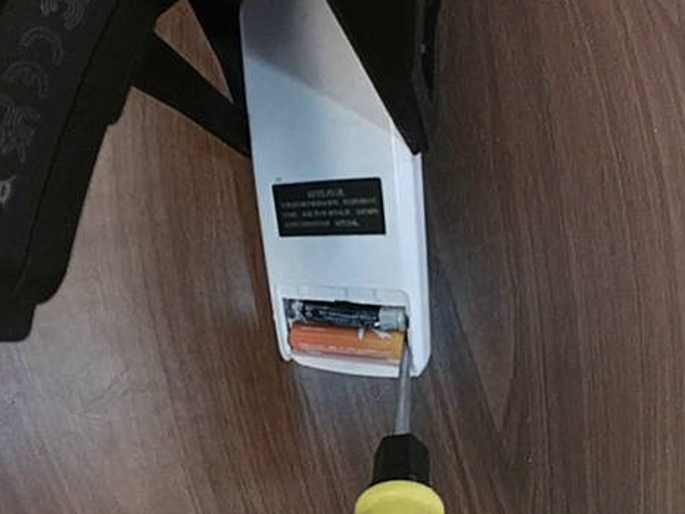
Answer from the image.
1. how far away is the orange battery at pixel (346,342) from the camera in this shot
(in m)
Around 0.165 m.
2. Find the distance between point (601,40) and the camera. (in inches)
Around 10.0 in.
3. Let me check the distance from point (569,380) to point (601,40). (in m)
Around 0.203 m.
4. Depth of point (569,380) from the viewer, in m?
Around 0.247 m.
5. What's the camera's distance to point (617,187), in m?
Around 0.255 m.
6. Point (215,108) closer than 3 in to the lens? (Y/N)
N.
